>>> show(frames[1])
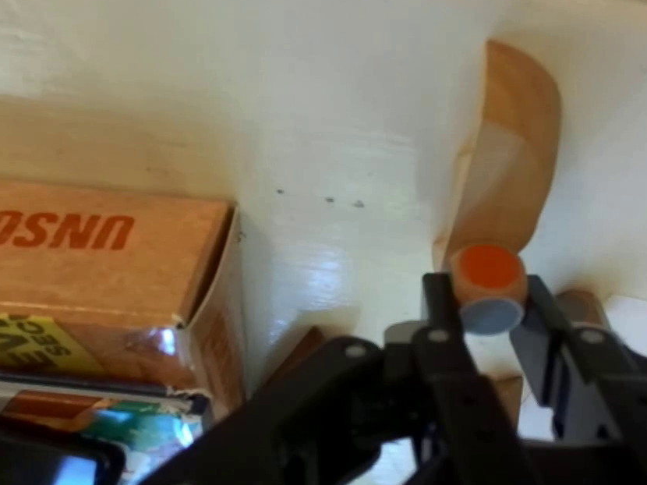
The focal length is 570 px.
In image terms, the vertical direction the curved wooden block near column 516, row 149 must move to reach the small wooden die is down.
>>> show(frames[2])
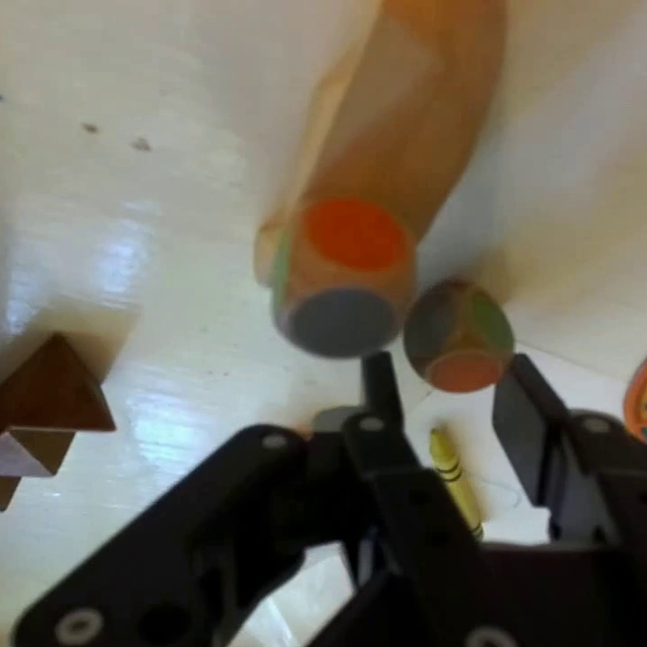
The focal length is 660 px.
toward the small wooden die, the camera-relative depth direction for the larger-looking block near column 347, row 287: farther
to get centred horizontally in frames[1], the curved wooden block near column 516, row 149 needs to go left.
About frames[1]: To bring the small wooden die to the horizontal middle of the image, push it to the left.
